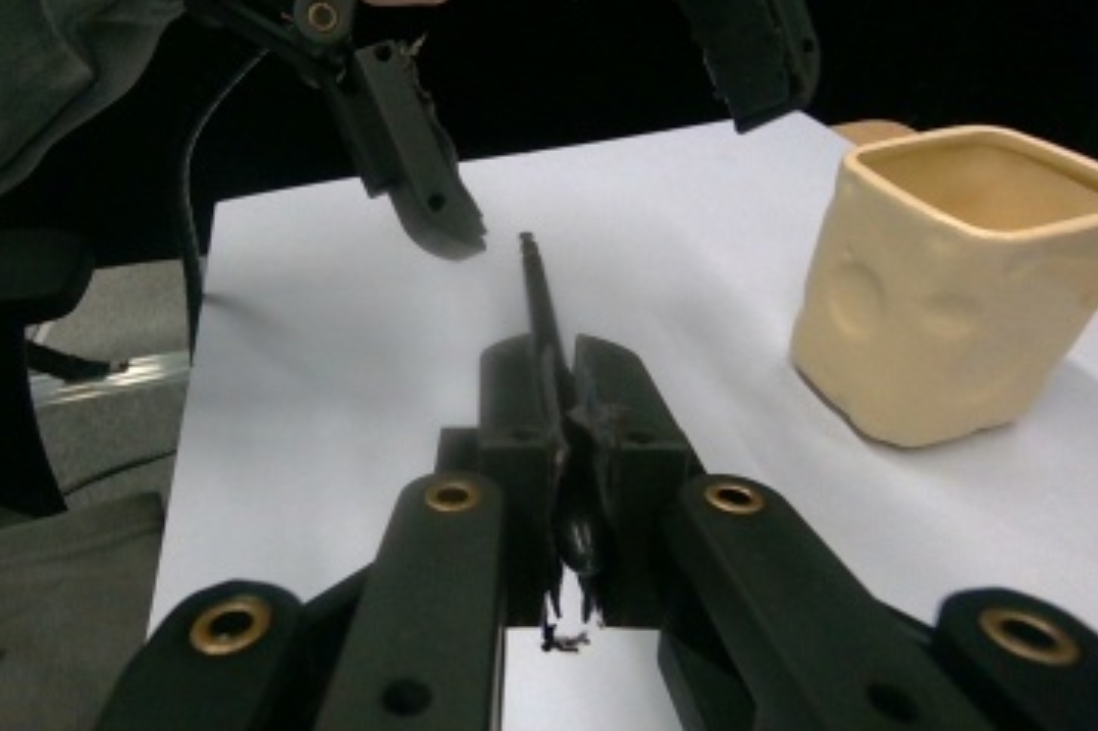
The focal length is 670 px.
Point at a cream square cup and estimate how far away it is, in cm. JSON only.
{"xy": [977, 237], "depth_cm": 21.8}
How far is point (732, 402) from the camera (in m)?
0.321
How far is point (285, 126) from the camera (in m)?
0.968
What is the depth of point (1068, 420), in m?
0.295
